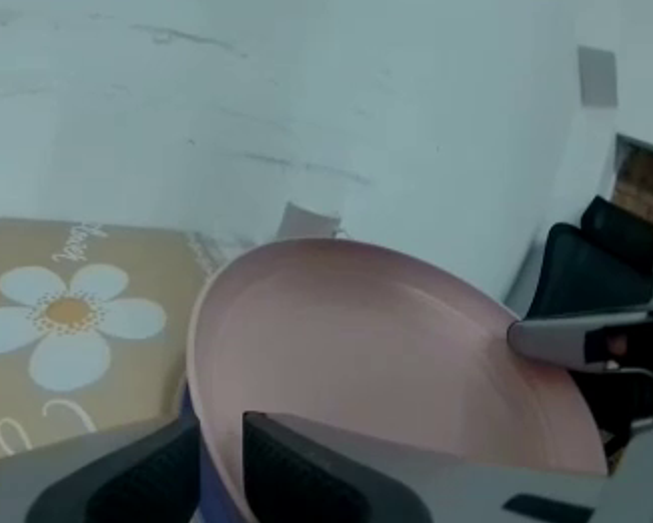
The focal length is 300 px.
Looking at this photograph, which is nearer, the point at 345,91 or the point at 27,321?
the point at 27,321

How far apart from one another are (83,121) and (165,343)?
332mm

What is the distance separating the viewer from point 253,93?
414mm

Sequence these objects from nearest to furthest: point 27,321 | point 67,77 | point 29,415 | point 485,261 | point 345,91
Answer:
point 29,415
point 27,321
point 67,77
point 345,91
point 485,261

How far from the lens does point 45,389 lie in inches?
4.93

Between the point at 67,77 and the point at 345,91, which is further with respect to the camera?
the point at 345,91

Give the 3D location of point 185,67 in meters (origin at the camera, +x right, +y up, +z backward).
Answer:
(-0.174, 0.274, -0.344)

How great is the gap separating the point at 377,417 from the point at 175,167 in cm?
40.5

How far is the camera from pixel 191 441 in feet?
0.25

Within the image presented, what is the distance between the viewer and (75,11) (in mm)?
229

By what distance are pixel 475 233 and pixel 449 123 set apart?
0.36 meters

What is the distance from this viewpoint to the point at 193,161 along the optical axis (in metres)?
0.41

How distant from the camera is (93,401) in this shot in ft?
0.46

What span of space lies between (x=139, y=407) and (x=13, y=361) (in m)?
0.10

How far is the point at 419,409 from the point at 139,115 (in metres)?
0.45

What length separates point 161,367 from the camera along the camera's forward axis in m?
0.19

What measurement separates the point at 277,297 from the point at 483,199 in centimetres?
85.4

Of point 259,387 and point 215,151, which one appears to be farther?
point 215,151

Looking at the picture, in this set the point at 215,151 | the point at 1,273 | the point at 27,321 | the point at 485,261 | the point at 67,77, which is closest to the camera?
the point at 27,321

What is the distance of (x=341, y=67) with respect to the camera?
1.559ft

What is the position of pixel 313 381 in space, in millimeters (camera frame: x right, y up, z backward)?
(-5, -68, -167)

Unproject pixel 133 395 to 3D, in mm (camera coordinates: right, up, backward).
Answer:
(-121, -91, -159)

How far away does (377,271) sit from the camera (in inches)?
9.74
